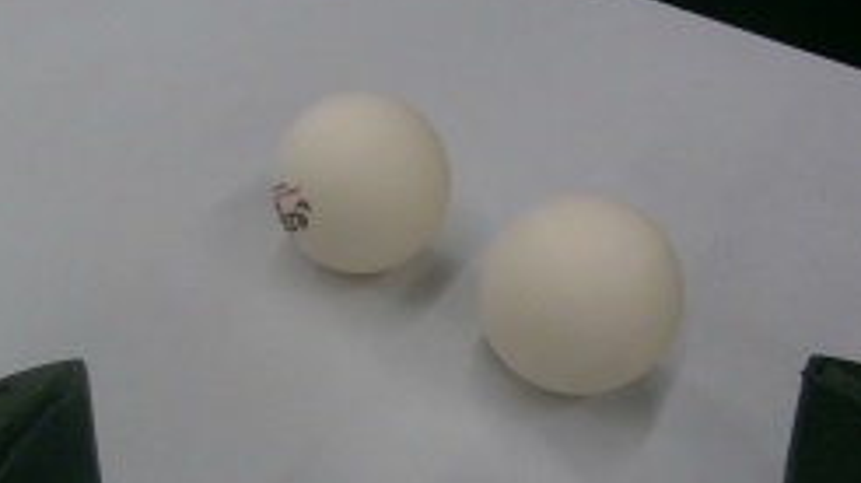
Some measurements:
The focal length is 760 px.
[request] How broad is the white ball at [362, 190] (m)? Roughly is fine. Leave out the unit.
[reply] 0.04
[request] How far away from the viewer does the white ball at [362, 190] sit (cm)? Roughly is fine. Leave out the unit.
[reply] 16
